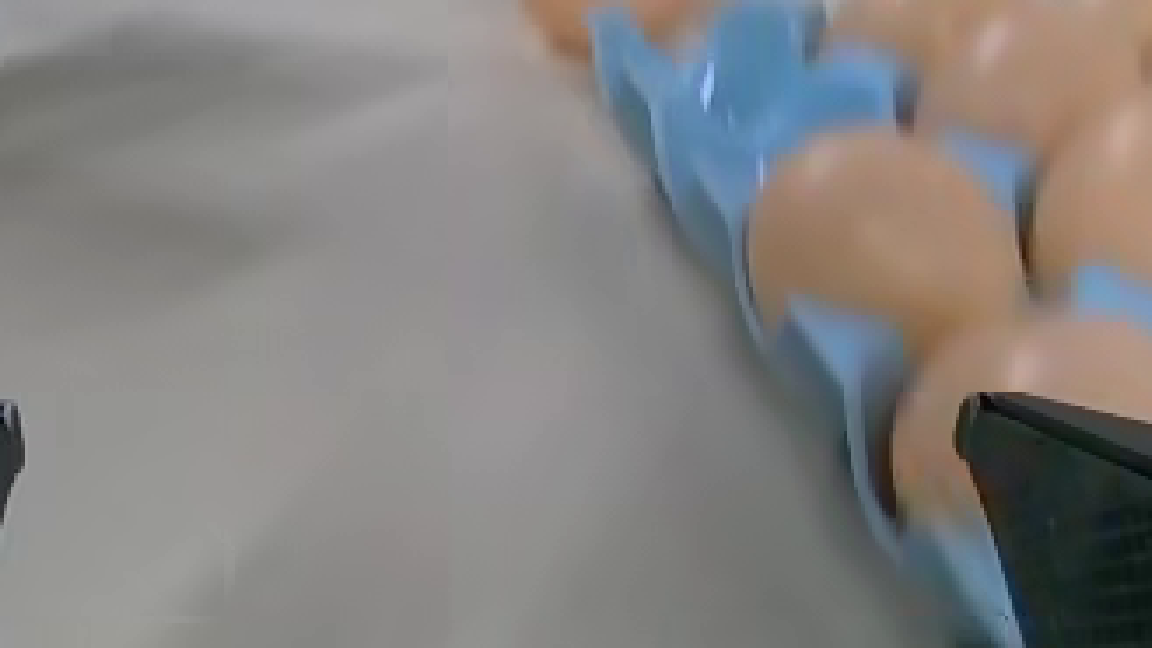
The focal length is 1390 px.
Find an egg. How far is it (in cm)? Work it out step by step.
Location: (873, 222)
Endpoints: (752, 216), (1022, 261)
Apparent size = sqrt((1022 - 752)^2 + (261 - 216)^2) = 274 px
Physical size: about 4.3 cm
Depth = focal length * physical size / apparent size = 1390 * 4.3 / 274 = 21.8 cm
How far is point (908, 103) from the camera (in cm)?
29.7
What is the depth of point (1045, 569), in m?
0.093
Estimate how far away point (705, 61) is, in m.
0.315
